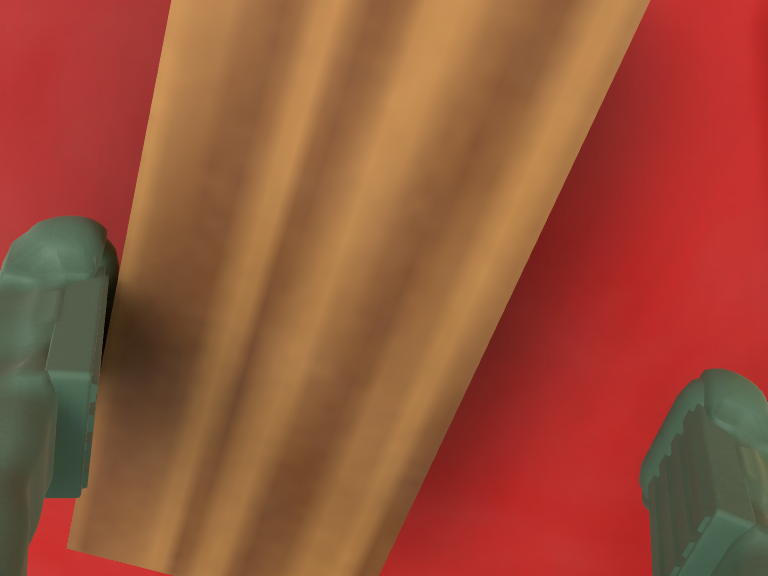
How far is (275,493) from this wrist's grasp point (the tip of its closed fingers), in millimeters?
34

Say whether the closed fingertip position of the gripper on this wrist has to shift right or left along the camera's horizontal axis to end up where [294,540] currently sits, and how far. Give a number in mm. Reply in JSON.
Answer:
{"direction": "left", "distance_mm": 20}

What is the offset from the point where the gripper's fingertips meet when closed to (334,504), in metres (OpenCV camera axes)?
(-0.012, 0.027, 0.002)

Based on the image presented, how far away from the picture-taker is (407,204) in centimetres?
11.0

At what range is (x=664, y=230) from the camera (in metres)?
0.148

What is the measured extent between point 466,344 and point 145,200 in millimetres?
55

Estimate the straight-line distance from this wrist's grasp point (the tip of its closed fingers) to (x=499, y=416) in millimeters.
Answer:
45

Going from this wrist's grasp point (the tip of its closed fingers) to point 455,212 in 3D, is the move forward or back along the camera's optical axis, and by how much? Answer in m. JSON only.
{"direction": "back", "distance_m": 0.025}

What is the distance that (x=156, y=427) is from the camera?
0.426ft

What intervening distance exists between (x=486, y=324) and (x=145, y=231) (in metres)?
0.056

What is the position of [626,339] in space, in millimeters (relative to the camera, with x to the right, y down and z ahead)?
(53, 11, 159)

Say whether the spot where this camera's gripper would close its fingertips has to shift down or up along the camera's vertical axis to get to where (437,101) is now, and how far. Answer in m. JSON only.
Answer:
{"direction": "up", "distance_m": 0.040}

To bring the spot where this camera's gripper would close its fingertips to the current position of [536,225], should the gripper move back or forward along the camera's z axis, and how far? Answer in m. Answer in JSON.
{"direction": "back", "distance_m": 0.024}

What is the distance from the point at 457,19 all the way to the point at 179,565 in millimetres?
114

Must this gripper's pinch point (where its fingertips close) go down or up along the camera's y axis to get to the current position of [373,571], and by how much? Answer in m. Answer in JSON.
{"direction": "down", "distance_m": 0.043}

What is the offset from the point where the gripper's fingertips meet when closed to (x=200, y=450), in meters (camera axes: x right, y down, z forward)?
(-0.036, 0.016, -0.003)

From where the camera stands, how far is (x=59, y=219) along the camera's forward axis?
0.116m

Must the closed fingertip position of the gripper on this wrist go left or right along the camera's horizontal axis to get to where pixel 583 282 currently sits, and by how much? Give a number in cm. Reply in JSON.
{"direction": "right", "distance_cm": 3.9}

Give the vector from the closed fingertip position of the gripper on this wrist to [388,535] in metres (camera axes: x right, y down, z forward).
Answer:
(-0.002, 0.034, 0.005)

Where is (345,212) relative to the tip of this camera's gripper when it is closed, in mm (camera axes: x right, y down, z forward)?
(-8, -25, -25)
